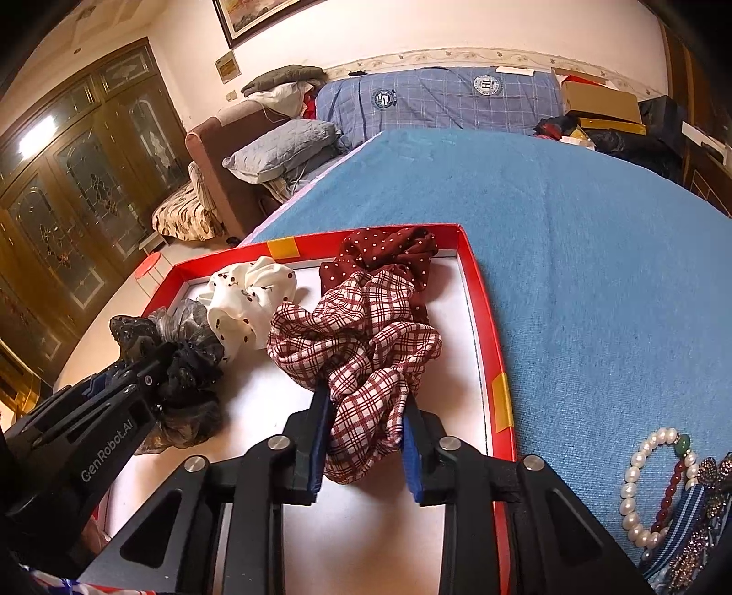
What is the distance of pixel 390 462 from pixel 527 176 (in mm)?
333

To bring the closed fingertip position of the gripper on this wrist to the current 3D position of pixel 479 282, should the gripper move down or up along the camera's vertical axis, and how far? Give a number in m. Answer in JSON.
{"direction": "up", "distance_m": 0.054}

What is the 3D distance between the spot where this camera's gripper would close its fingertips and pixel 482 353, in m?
0.065

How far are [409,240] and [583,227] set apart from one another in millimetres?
185

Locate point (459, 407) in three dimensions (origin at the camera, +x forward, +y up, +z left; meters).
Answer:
(0.130, -0.046, -0.050)

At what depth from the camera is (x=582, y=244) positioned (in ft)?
0.594

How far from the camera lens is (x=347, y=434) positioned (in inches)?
3.72

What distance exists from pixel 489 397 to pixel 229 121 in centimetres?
174.9

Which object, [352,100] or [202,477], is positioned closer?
[202,477]

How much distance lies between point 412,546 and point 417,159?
15.99 inches

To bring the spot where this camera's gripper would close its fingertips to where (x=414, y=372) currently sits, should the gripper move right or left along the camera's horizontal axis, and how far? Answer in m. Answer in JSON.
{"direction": "right", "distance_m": 0.021}

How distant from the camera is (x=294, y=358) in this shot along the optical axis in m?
0.110

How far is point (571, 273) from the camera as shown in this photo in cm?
16.6

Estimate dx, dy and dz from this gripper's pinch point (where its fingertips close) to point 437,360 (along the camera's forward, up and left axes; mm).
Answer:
(19, 12, -41)

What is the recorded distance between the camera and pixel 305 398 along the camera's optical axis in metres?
0.148

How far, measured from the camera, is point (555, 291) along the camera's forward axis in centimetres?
16.1

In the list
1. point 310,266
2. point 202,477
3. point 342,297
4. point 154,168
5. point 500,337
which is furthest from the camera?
point 154,168

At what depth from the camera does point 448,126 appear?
113.5cm

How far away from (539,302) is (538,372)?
0.052 m

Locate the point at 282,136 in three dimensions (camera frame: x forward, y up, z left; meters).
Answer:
(1.317, 1.023, 0.448)

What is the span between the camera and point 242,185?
1.445 metres

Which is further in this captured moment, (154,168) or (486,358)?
(154,168)

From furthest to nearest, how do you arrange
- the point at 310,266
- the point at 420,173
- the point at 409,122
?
the point at 409,122
the point at 420,173
the point at 310,266

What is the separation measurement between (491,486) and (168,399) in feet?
0.495

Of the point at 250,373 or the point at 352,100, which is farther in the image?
the point at 352,100

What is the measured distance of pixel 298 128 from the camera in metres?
1.366

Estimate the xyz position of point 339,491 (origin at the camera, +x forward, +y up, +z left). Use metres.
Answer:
(0.115, -0.084, 0.010)
